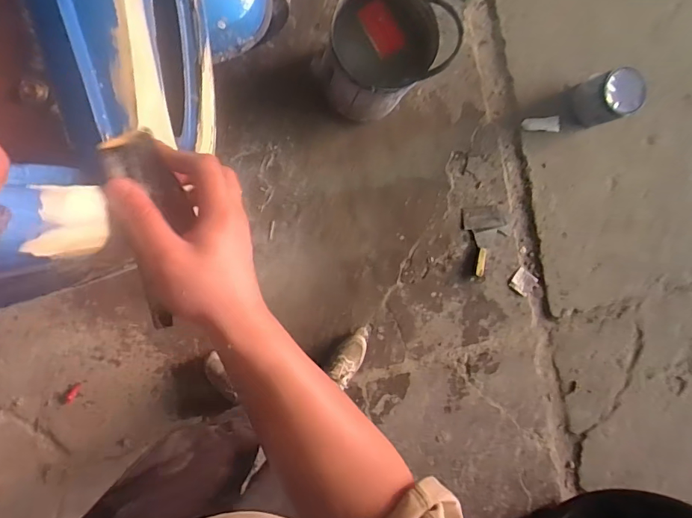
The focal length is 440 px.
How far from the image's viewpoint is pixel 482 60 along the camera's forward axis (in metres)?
1.453

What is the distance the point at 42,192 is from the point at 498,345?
62.45 inches

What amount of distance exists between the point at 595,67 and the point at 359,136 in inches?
31.29

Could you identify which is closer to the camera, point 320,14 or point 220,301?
point 220,301

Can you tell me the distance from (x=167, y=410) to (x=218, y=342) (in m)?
1.269

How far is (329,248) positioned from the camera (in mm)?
1435

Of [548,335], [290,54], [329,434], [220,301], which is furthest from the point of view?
[548,335]

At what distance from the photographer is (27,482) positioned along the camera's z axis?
139.0 centimetres

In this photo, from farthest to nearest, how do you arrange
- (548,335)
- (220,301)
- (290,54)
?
1. (548,335)
2. (290,54)
3. (220,301)

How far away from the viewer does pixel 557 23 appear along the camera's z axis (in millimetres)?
1476

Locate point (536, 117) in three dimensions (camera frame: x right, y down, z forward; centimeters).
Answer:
(64.5, -47.8, 147.2)

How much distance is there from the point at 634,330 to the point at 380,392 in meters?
0.885

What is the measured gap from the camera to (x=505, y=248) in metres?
1.532

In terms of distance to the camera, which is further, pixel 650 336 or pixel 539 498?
pixel 539 498

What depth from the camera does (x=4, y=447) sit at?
1364 mm

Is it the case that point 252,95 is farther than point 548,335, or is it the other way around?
point 548,335

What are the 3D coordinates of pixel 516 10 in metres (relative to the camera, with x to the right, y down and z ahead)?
(0.586, -0.853, 1.496)

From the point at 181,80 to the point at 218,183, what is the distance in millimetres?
310

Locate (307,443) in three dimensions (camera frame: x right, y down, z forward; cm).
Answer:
(-3.1, 14.9, 35.1)

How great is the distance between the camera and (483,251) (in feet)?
4.996

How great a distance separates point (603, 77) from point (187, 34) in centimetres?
130.5

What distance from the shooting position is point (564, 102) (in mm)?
1443

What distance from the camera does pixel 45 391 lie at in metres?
1.347
